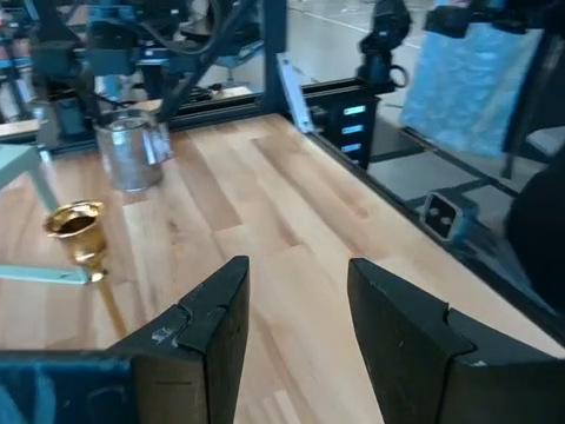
From the viewpoint of this photo, the spot at pixel (130,280) is 0.385 m away.
From the viewpoint of this photo, the spot at pixel (440,280) is 0.391 m away.
From the viewpoint of this photo, the spot at pixel (352,275) is 0.103 m away.
From the viewpoint of this photo, the spot at pixel (319,181) is 0.544 m away.
From the viewpoint of this photo, the spot at pixel (33,403) is 0.036 m away.
From the viewpoint of this photo, the spot at pixel (450,127) is 2.513 m away.
